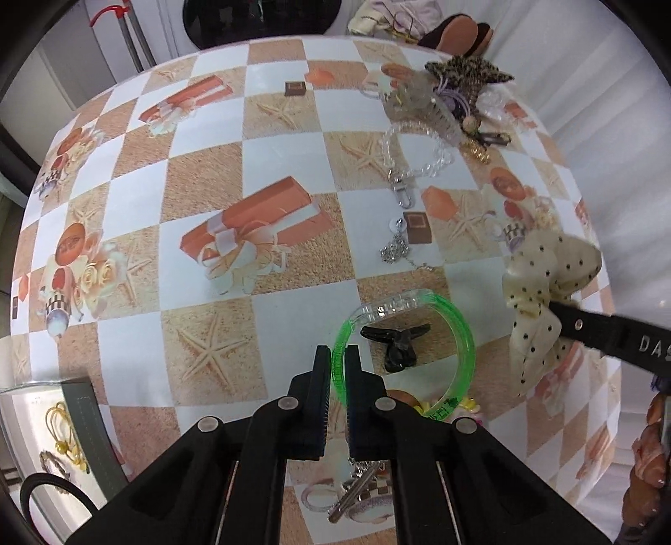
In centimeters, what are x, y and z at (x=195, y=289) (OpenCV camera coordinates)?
(-9.4, 0.1, 15.1)

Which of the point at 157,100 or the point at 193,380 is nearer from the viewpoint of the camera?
the point at 193,380

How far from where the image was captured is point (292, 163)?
7.05 inches

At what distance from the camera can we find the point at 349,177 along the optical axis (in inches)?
7.24

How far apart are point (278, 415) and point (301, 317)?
0.093 meters

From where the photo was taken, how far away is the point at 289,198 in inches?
6.82

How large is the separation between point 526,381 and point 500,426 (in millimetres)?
78

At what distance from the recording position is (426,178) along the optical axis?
196mm

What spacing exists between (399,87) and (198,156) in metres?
0.215

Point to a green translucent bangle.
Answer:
[461,356]

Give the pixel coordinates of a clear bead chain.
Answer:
(420,159)

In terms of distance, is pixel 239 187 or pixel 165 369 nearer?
pixel 165 369

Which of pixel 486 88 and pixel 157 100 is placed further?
pixel 486 88

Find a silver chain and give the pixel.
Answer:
(396, 247)

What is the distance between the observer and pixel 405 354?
0.474 ft

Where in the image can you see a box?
(46,445)

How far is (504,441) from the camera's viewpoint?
162 millimetres

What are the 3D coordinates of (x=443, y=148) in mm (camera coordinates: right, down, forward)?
(99, -131, 206)

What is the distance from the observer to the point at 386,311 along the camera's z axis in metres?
0.140

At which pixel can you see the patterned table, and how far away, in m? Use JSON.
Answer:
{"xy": [210, 168], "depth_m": 0.168}

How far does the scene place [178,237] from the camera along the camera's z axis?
0.510ft

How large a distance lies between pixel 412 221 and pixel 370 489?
0.200 meters
